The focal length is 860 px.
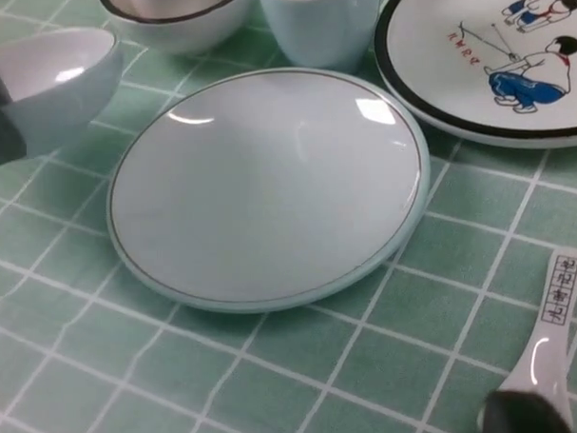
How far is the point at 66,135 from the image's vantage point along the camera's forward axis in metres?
0.491

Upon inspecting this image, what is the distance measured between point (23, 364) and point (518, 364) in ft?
0.820

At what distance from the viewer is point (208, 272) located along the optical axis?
449 mm

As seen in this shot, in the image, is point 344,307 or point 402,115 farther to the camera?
point 402,115

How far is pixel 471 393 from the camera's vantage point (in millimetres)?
397

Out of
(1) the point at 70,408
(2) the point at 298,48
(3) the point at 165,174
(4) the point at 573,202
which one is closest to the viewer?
(1) the point at 70,408

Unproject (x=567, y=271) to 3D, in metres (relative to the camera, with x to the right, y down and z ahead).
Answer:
(0.136, 0.027, 0.420)

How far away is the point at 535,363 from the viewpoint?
0.393 m

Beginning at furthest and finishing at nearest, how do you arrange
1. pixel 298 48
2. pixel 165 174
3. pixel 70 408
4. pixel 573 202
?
pixel 298 48
pixel 165 174
pixel 573 202
pixel 70 408

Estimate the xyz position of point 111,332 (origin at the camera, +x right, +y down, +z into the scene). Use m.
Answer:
(-0.093, 0.061, 0.454)

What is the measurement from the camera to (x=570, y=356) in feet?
1.315

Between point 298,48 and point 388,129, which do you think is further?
point 298,48

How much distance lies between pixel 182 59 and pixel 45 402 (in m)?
0.263

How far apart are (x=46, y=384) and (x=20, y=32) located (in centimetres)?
31.7

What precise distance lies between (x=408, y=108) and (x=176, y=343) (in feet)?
0.619

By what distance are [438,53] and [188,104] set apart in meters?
0.160

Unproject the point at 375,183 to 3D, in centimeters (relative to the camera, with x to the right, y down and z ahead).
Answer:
(4.8, -1.8, 47.1)

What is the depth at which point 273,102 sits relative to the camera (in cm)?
52.6

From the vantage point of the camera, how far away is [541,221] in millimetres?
455

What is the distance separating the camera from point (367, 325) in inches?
16.93

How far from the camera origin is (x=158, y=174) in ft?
1.656

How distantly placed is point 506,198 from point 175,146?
19.4 cm

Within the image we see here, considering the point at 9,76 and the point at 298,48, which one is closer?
the point at 9,76
